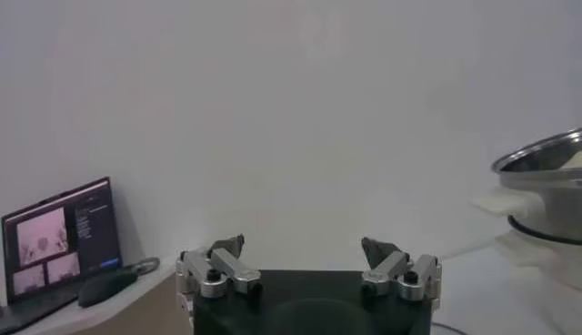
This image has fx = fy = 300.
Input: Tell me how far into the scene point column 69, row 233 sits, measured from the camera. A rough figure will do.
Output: Point column 69, row 233 sits 81 cm from the camera.
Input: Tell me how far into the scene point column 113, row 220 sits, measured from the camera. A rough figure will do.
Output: Point column 113, row 220 sits 78 cm from the camera.
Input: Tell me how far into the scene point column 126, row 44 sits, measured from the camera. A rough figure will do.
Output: Point column 126, row 44 sits 79 cm from the camera.
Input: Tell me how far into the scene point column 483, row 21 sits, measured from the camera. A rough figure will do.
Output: Point column 483, row 21 sits 63 cm from the camera.
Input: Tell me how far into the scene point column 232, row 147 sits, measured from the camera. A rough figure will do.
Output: Point column 232, row 147 sits 75 cm from the camera.
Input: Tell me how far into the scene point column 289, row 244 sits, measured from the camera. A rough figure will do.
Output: Point column 289, row 244 sits 73 cm from the camera.
